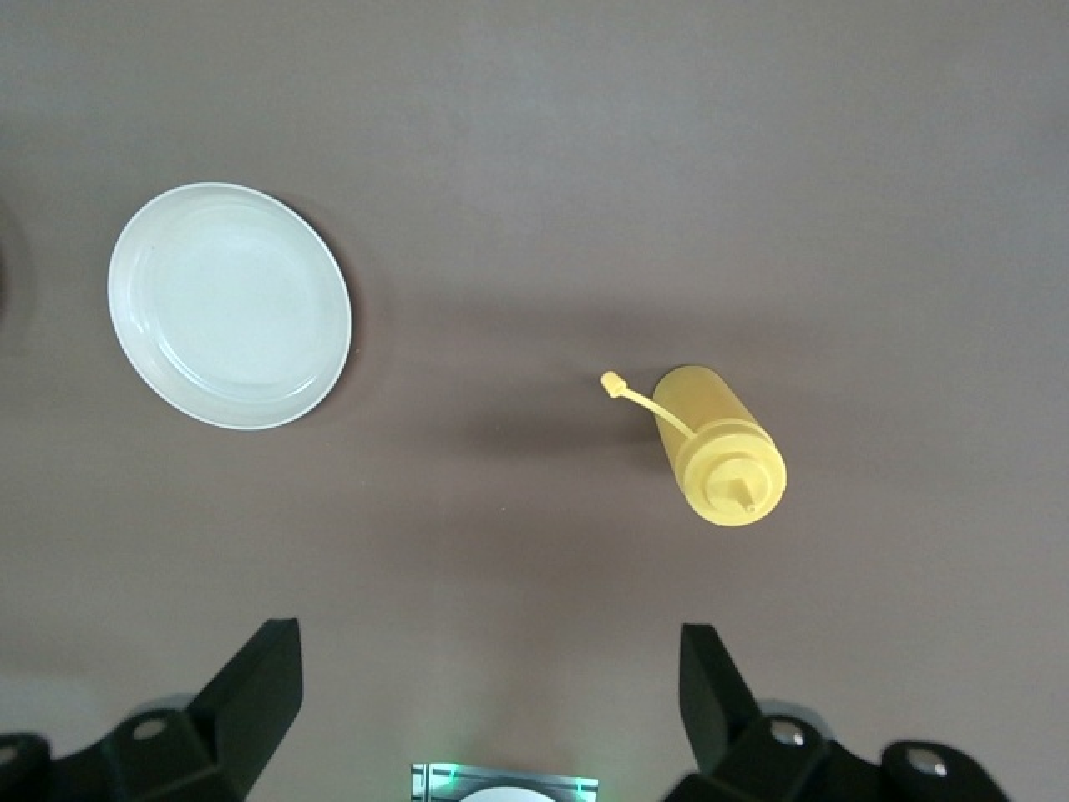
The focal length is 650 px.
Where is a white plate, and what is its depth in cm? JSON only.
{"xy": [227, 299], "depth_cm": 53.2}
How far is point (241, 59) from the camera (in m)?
0.480
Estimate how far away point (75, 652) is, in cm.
65.5
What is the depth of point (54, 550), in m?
0.620
